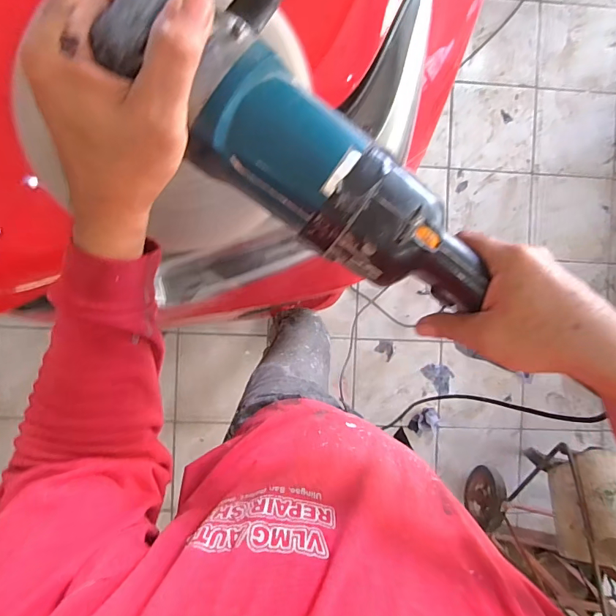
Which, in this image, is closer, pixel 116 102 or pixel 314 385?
pixel 116 102

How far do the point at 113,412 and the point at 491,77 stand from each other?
162.9 centimetres

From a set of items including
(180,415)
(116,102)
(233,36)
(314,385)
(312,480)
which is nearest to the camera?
(116,102)

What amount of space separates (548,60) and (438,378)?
1.164 metres

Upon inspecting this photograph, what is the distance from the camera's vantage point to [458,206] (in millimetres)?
1458

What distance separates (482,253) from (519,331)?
0.195 feet

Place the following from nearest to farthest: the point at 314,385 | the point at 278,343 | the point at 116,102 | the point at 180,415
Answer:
the point at 116,102, the point at 314,385, the point at 278,343, the point at 180,415

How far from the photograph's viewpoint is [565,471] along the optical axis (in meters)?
1.149

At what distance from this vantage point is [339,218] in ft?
0.931

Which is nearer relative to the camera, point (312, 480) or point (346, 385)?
point (312, 480)

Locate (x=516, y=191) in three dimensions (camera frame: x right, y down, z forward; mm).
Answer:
(719, -403, 1451)

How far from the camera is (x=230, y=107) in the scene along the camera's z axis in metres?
0.269

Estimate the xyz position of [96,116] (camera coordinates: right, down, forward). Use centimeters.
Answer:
(-10.6, -9.6, 21.1)

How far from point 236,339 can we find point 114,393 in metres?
1.111

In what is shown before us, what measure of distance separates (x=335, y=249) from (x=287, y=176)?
0.061 meters

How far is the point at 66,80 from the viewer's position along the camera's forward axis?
0.203 meters

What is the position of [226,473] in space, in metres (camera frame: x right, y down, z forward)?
(-0.080, 0.162, 0.410)

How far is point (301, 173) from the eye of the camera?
0.917ft

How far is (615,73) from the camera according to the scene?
145.9cm

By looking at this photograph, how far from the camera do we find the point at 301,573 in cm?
23.9

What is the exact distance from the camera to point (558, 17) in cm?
144.4

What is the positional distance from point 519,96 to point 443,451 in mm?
1258
